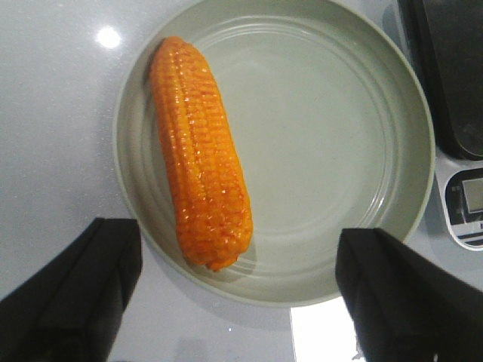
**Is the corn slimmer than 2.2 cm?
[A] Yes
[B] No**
B

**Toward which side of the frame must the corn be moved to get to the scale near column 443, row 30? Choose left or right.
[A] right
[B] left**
A

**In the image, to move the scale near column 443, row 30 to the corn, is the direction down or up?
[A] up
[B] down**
B

